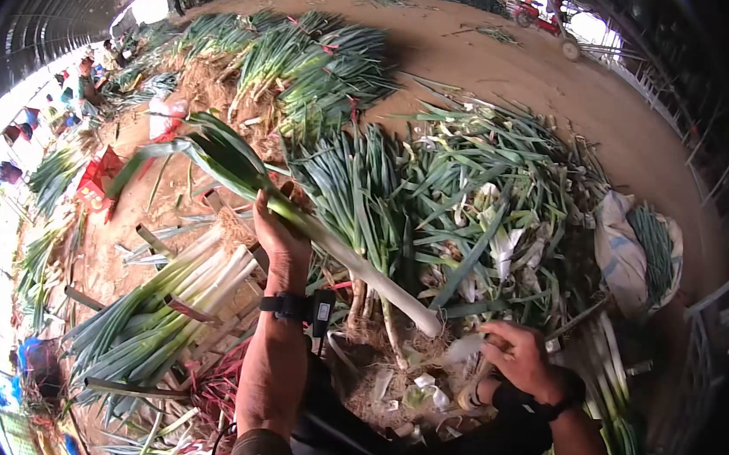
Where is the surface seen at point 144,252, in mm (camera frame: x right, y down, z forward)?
(-1103, 124, 999)

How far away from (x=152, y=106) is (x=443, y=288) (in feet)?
7.191

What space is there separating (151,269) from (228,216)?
2.165 ft

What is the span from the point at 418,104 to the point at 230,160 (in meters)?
1.357

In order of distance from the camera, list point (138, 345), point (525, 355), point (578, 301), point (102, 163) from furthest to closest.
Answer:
point (102, 163)
point (578, 301)
point (138, 345)
point (525, 355)

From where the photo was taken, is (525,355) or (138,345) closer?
(525,355)

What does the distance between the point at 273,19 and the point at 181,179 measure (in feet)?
5.433

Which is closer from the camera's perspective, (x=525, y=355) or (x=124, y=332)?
(x=525, y=355)

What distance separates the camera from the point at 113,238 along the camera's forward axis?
1.042m

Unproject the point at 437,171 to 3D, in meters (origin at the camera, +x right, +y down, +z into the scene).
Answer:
(0.298, -0.227, 1.040)

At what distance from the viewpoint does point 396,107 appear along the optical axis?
1.481 meters

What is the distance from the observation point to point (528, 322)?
79.3cm

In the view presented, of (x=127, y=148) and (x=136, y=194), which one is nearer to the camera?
(x=136, y=194)

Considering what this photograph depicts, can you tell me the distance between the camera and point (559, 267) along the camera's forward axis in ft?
2.810

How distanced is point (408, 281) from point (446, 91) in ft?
4.616

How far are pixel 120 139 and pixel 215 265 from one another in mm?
2344

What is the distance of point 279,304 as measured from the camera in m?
0.332

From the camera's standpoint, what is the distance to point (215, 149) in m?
0.413

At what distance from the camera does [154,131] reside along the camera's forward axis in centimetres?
147.6

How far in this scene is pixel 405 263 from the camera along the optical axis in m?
0.895

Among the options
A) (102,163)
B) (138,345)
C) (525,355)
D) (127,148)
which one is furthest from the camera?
(127,148)

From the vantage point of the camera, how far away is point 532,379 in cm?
25.8

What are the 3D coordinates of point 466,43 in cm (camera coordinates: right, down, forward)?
(119.5, -207.6, 231.9)
